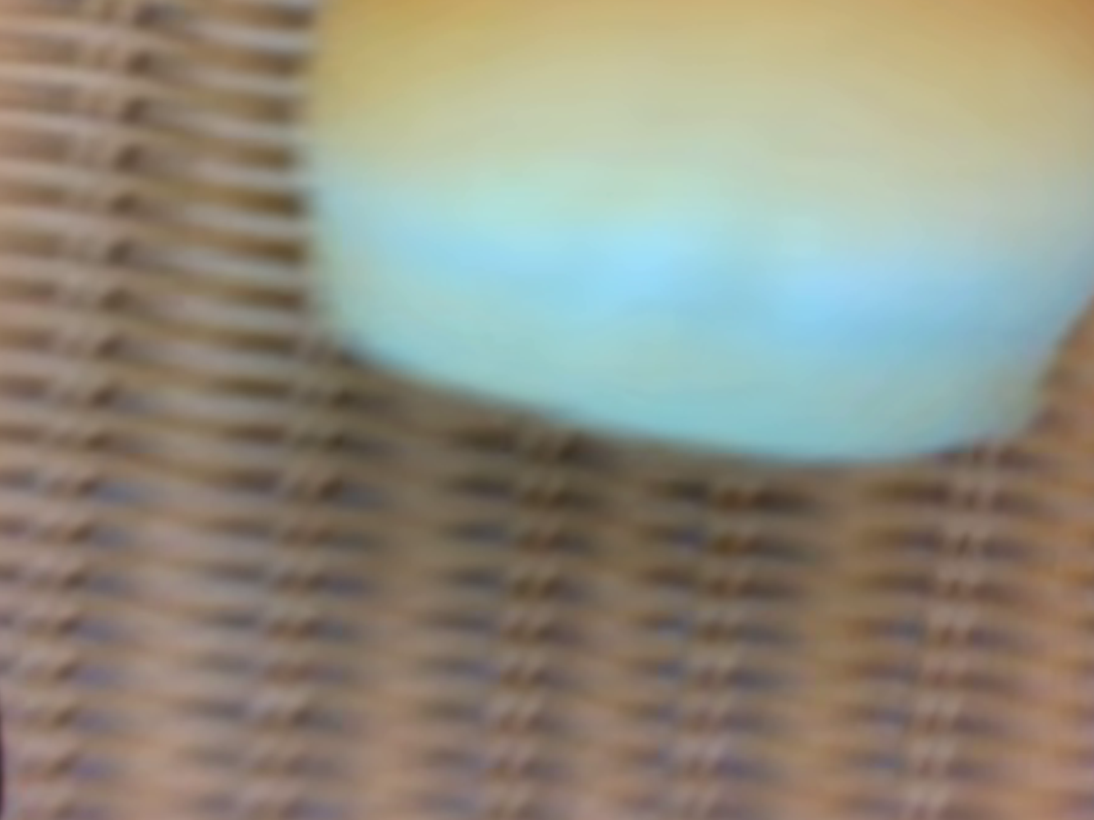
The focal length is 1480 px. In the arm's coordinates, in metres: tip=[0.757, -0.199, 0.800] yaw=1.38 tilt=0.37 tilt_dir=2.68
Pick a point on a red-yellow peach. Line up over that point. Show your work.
Red-yellow peach: pixel (723, 84)
Going straight down, the gripper lands at: (482, 504)
Offset right in the image ≈ 0.014 m
Offset up in the image ≈ 0.044 m
Image right, in the arm's axes = (cos(yaw), sin(yaw)) = (cos(1.38), sin(1.38)) = (0.190, 0.982)
Image up, in the arm's axes = (-sin(yaw), cos(yaw)) = (-0.982, 0.190)
Move = offset right × image right + offset up × image up = 0.014 × (0.190, 0.982) + 0.044 × (-0.982, 0.190) = (-0.041, 0.022) m
Target = tip + move = (0.757, -0.199) + (-0.041, 0.022) = (0.716, -0.177) m
Length of the move = √((-0.041)² + 0.022²) = 0.047 m
Lined up to begin with (within 0.02 m)? 0.047 ≥ 0.02, so no
